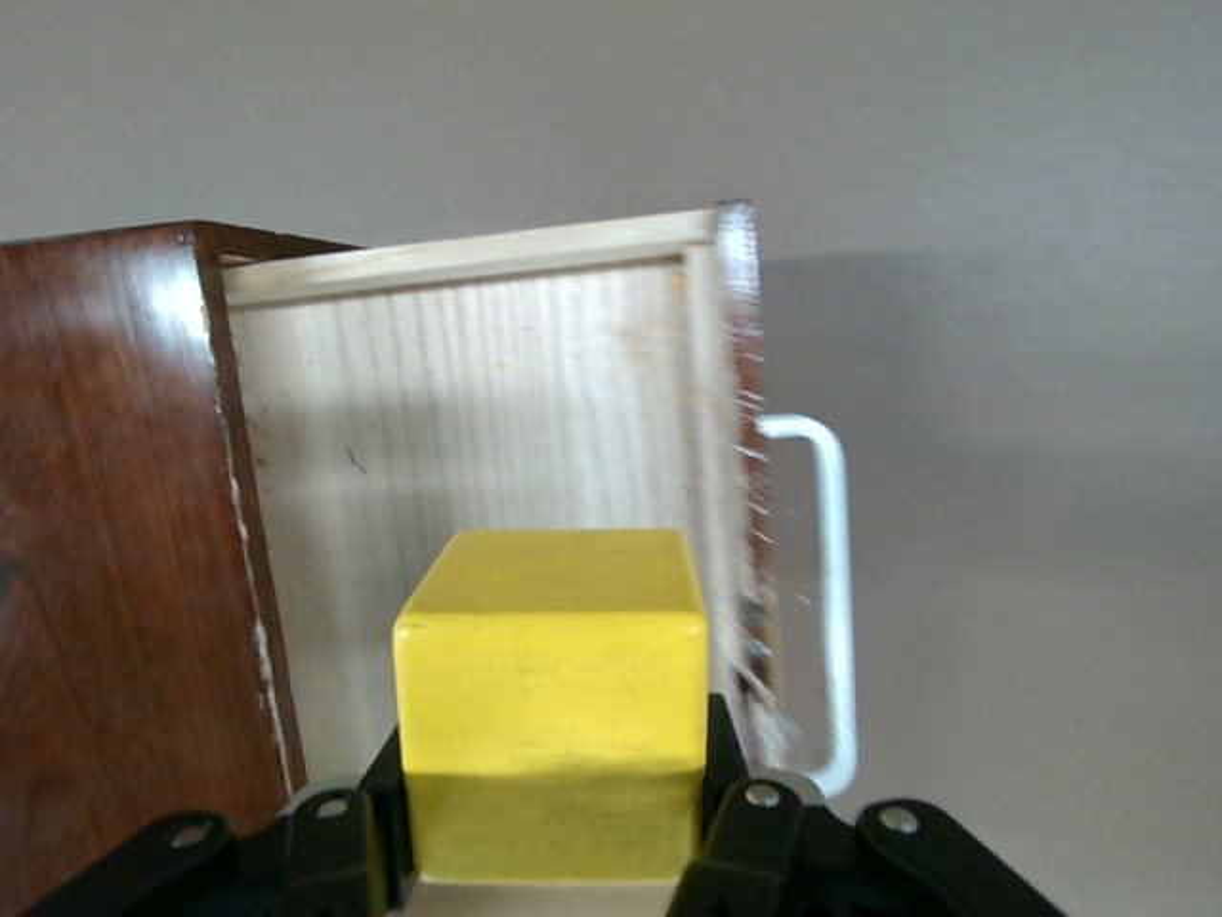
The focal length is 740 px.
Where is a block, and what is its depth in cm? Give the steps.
Pixel: (550, 669)
Edge pixels: (398, 707), (705, 707)
Size in the image = 705 − 398 = 307 px
True size ≈ 4.9 cm
Depth = focal length × true size / size in the image = 740 × 4.9 / 307 = 11.8 cm
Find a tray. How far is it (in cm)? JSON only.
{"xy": [480, 402], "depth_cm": 26.6}
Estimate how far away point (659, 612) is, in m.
0.118
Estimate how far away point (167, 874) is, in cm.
9.7
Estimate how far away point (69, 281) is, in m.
0.203
